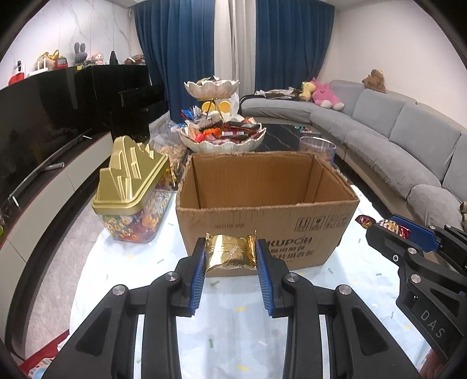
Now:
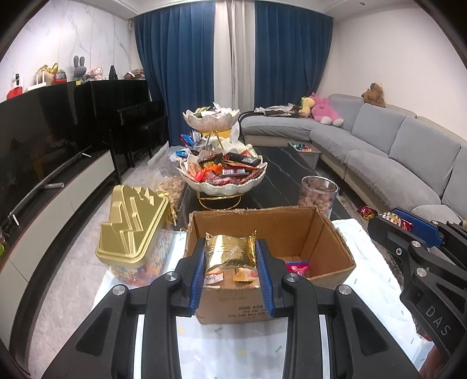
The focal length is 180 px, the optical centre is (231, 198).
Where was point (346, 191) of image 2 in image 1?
[346, 172]
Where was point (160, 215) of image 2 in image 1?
[159, 168]
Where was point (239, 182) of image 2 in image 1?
[238, 143]
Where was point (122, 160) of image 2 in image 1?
hidden
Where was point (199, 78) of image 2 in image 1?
[200, 62]
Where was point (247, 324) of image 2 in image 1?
[247, 278]
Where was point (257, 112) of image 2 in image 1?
[258, 95]
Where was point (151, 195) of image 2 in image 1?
[151, 150]
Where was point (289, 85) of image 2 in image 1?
[290, 70]
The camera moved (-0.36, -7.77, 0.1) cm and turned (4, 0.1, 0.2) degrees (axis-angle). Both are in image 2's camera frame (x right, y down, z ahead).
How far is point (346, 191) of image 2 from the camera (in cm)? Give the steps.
In image 1: (346, 172)
Lens distortion: too large to triangulate
Depth ≈ 132.0 cm
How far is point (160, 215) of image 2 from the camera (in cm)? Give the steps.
In image 1: (159, 168)
Lens distortion: too large to triangulate
Depth ≈ 37.3 cm
